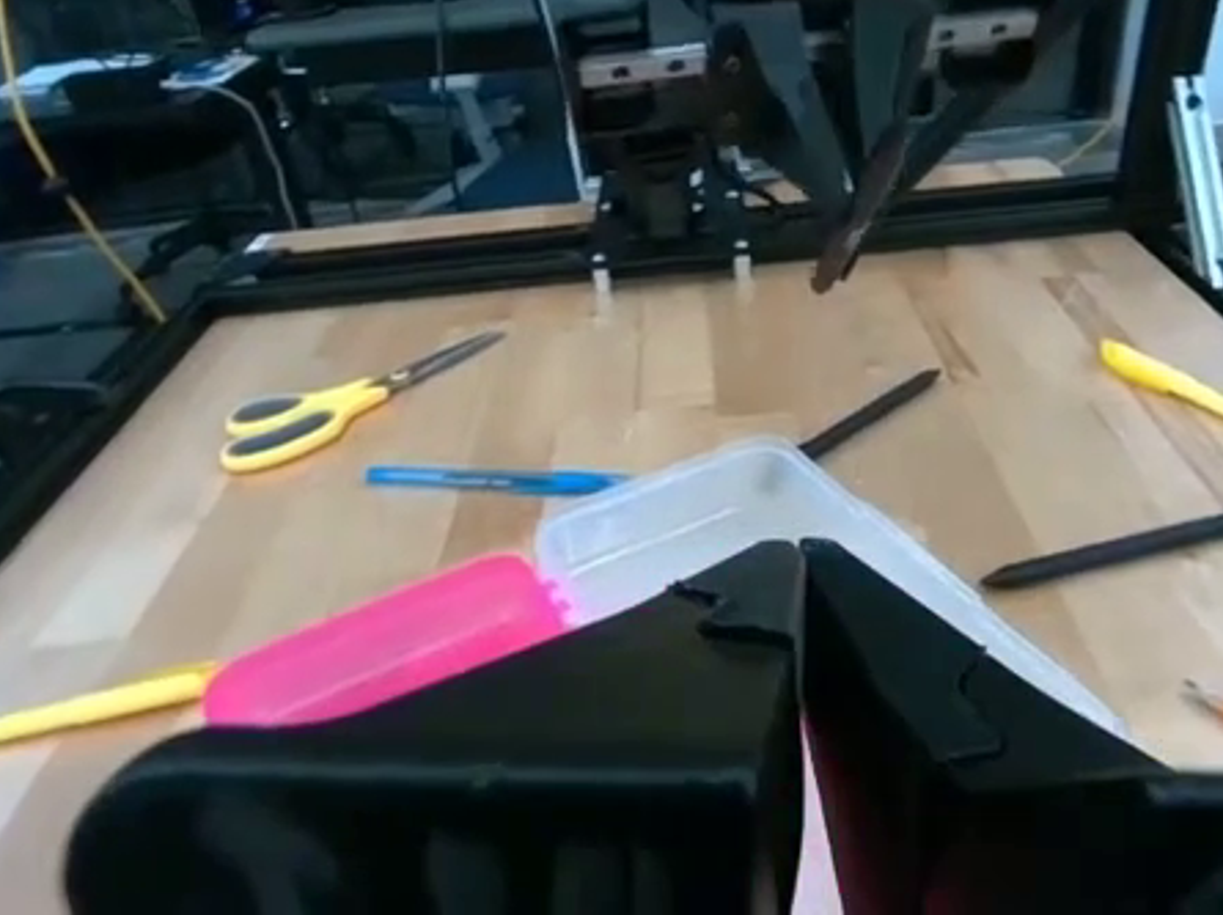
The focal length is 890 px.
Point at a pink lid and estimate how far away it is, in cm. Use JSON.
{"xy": [474, 614], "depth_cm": 38.0}
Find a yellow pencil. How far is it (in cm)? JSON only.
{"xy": [174, 685], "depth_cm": 37.0}
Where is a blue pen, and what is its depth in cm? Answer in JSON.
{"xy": [419, 476], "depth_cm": 48.9}
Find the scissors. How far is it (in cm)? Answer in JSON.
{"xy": [284, 424], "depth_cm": 54.2}
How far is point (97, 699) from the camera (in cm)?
36.9
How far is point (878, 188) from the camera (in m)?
0.28
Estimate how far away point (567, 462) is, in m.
0.49
